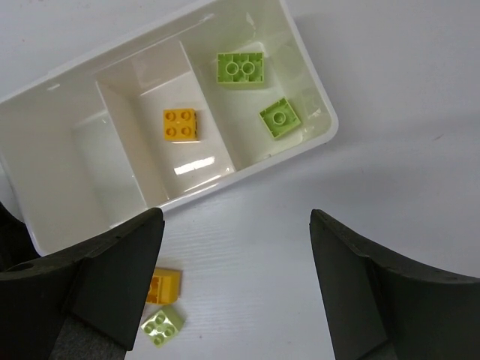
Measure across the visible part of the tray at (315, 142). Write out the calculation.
Real size: about 26.7 cm
Opposite edges: (11, 182), (307, 52)
Apparent size = sqrt((307 - 11)^2 + (182 - 52)^2) = 323 px
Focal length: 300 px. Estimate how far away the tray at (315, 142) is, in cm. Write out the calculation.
Depth = focal length * real size / apparent size = 300 * 26.7 / 323 = 24.8 cm
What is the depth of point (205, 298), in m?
0.329
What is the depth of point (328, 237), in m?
0.115
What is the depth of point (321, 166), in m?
0.317
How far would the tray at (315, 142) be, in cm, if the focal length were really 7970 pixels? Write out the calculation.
Depth = focal length * real size / apparent size = 7970 * 26.7 / 323 = 658.8 cm
